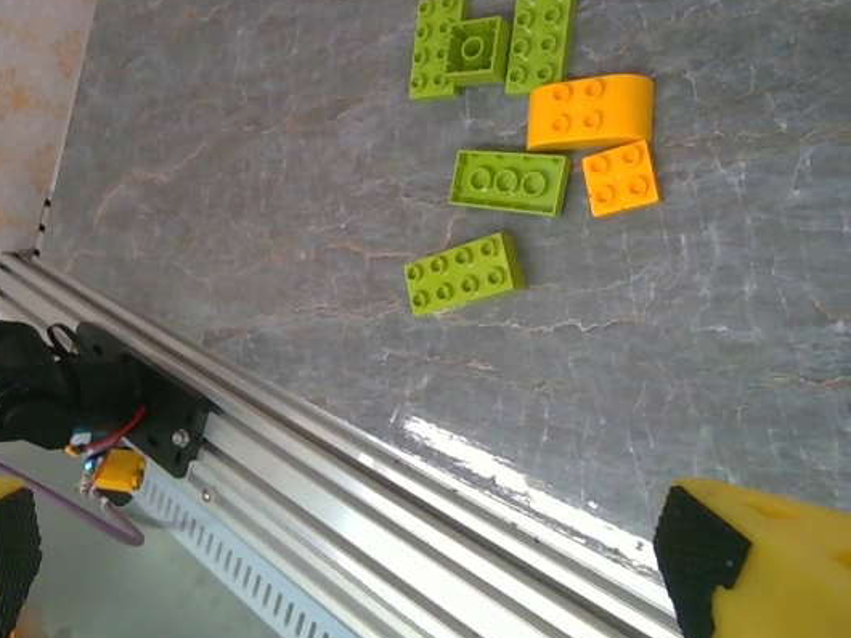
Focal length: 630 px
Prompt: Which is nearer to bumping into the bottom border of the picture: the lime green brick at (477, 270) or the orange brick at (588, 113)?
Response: the lime green brick

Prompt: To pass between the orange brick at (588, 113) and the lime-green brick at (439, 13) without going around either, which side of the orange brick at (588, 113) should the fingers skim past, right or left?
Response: left

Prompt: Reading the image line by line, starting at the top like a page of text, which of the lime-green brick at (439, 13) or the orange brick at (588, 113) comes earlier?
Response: the lime-green brick

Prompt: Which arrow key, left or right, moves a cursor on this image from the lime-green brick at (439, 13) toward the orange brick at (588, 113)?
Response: right

